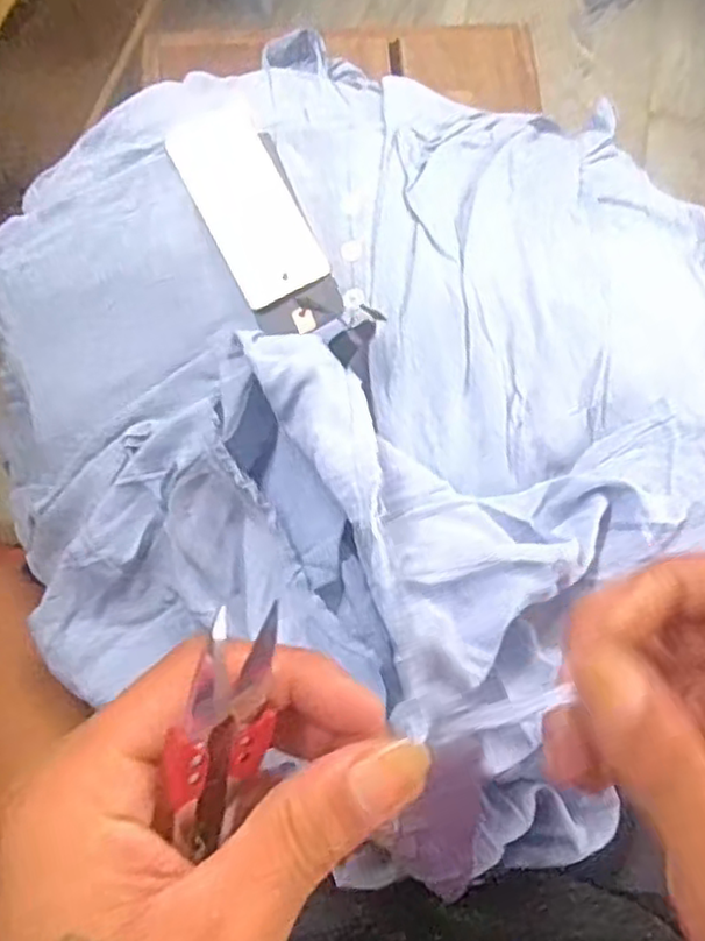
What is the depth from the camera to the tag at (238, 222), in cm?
42.6
